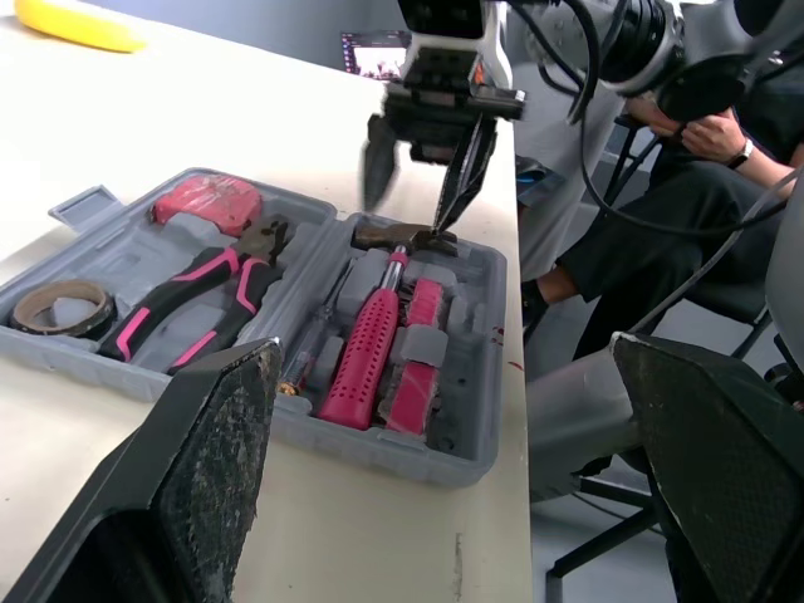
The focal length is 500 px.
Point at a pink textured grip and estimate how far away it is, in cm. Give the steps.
Pixel: (366, 353)
Endpoints: (344, 349), (385, 361)
Size in the image = √((385 − 344)² + (361 − 349)²) = 43 px
Actual size ≈ 2.2 cm
Depth = focal length × actual size / size in the image = 500 × 2.2 / 43 = 25.6 cm
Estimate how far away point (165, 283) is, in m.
0.257
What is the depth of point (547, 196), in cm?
103.5
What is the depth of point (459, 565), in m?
0.194
